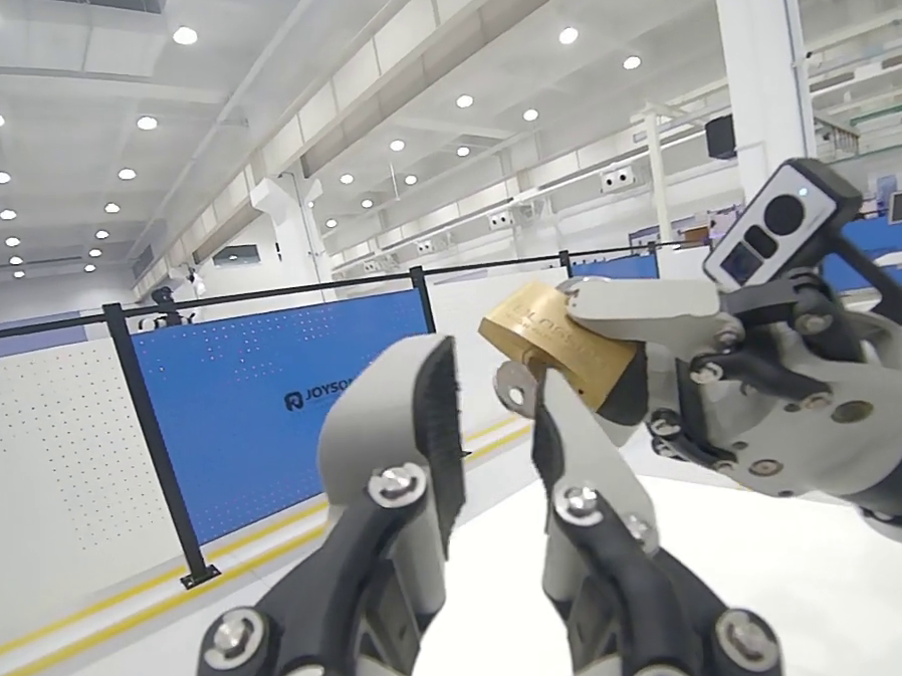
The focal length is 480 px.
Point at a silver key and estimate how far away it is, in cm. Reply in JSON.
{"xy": [514, 383], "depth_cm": 15.7}
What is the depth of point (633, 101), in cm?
588.9
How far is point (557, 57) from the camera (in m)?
5.163
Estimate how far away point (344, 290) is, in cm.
261.5
